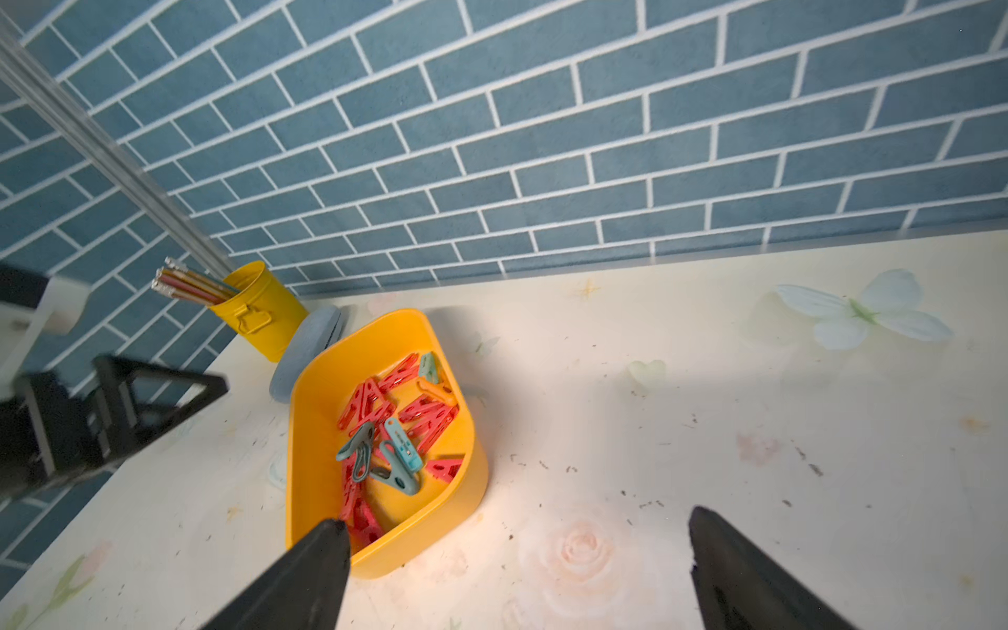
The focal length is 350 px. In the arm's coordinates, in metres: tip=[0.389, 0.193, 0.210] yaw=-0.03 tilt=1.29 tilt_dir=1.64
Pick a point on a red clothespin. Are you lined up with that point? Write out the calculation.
Red clothespin: at (404, 373)
Going straight down, the gripper lands: below the picture
Error right in the picture ≈ -0.198 m
Error up in the picture ≈ 0.243 m
Picture right, in the arm's axes = (cos(yaw), sin(yaw)) = (cos(-0.03), sin(-0.03)) = (1.000, -0.030)
Picture up, in the arm's axes = (-sin(yaw), cos(yaw)) = (0.030, 1.000)
Move = error right × picture right + error up × picture up = -0.198 × (1.000, -0.030) + 0.243 × (0.030, 1.000) = (-0.191, 0.249) m
Goal = tip + move = (0.389, 0.193) + (-0.191, 0.249) = (0.198, 0.442) m
Distance to move = √((-0.191)² + 0.249²) = 0.314 m
Lined up (within 0.02 m)? 0.314 ≥ 0.02, so no
